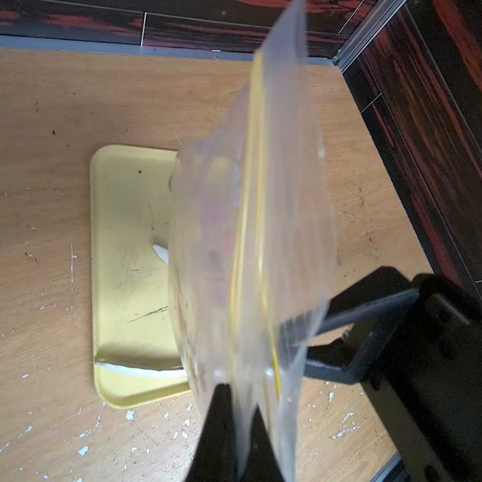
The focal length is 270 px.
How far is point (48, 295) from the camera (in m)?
0.30
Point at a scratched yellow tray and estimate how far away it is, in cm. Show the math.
Pixel: (135, 342)
Edge pixels: (128, 146), (142, 403)
Apparent size = sqrt((142 - 128)^2 + (403 - 146)^2) = 257 px
Actual size: about 31.4 cm
Distance = focal length * actual size / apparent size = 270 * 31.4 / 257 = 33.0 cm
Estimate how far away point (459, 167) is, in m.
0.54
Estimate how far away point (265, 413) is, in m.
0.08
